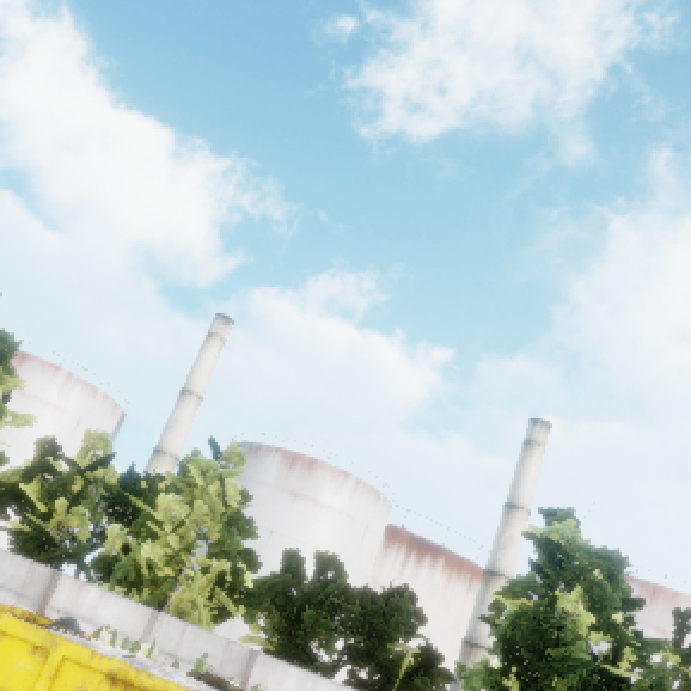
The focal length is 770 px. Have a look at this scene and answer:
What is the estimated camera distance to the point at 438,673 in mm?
26434

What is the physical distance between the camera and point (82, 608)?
64.3 feet

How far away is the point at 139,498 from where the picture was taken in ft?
84.4

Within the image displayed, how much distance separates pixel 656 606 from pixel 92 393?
135 feet

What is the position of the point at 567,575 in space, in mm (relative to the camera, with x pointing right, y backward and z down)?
(6635, -23924, 7157)

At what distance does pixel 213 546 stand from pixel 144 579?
2451 mm

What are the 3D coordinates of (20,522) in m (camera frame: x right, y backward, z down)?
(-10.77, -23.68, 5.90)

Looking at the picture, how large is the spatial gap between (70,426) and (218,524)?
34370 mm

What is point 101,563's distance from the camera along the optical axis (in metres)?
21.3

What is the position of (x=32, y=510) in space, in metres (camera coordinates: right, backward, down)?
(-10.75, -24.62, 5.71)

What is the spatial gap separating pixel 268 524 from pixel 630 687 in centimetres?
3069

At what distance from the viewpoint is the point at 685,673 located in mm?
26283

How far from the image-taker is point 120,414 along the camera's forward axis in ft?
190

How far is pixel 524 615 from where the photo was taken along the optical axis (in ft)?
76.5

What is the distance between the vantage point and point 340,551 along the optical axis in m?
51.2

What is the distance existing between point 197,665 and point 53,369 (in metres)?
42.0

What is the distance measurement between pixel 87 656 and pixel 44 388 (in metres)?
43.2

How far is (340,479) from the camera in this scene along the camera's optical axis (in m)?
52.3
